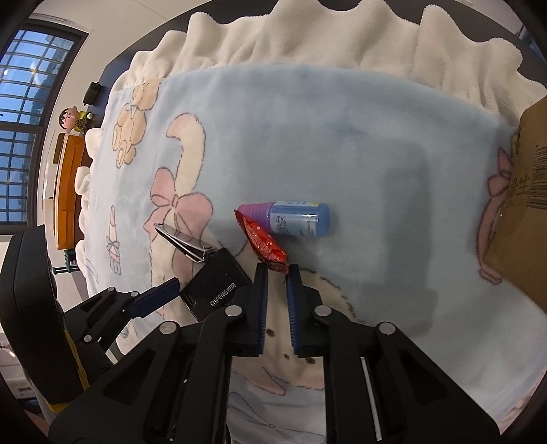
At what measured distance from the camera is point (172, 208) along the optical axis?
0.182 m

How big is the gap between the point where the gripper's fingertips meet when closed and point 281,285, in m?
0.013

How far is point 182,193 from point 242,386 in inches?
7.60

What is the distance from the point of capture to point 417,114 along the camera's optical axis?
0.312 feet

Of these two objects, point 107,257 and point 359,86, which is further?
point 107,257

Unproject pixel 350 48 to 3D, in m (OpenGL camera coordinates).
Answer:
(0.054, 0.120, -0.106)

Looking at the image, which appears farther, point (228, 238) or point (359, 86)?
point (228, 238)

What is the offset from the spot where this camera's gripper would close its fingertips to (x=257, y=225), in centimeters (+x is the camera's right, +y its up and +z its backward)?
(-1.1, 3.2, -0.1)

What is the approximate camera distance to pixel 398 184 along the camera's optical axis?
106mm

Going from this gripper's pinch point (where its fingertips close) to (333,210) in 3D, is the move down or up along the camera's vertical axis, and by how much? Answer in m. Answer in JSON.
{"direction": "up", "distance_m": 0.041}

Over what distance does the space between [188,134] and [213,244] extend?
0.102 metres

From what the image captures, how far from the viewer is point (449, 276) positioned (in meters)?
0.090

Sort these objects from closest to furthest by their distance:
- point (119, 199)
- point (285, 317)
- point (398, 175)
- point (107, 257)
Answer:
point (398, 175), point (285, 317), point (119, 199), point (107, 257)

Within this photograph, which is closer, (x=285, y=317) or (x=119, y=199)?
(x=285, y=317)

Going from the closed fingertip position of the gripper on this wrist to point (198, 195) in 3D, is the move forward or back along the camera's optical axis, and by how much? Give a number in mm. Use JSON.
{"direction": "forward", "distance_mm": 38}

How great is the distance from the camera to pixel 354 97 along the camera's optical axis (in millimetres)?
112

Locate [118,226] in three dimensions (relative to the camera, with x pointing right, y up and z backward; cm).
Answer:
(-21.0, -1.2, -22.9)

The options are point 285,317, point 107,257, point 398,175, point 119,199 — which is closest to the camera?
point 398,175

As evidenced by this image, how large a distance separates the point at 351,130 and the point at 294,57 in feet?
0.245

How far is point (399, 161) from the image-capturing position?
0.342ft

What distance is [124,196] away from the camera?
221mm

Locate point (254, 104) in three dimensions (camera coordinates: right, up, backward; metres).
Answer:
(-0.015, 0.085, -0.142)

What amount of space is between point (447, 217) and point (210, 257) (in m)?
0.166

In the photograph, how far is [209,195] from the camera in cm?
16.2

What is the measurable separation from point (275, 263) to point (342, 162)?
0.072m

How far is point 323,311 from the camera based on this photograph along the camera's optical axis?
0.077m
